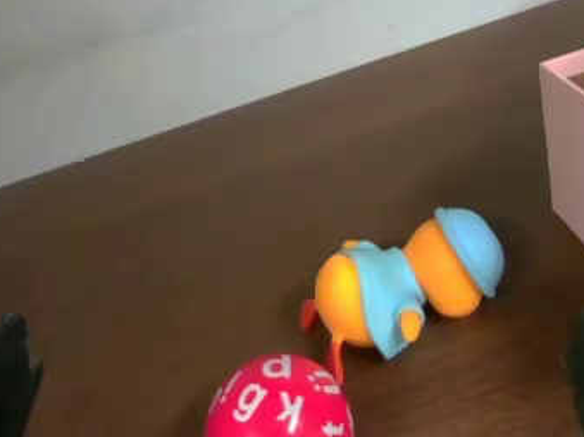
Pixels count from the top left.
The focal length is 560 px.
lateral delta fingertips to the red ball
Close to 10 mm left.

how far do I still have to push forward to be even with the red ball
Approx. 75 mm.

